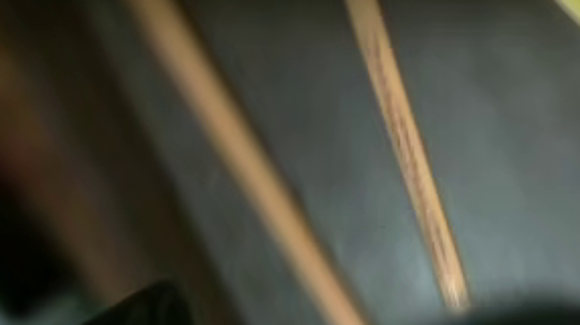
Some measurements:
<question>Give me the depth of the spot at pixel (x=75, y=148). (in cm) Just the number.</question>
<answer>17.0</answer>
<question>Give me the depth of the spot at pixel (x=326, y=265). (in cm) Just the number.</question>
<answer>17.4</answer>
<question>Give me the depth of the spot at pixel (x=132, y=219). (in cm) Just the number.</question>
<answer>17.5</answer>
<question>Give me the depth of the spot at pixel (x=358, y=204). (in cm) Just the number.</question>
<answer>16.9</answer>
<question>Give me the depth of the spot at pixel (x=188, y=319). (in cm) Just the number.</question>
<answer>10.7</answer>
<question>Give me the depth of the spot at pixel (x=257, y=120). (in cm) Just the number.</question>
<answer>16.5</answer>
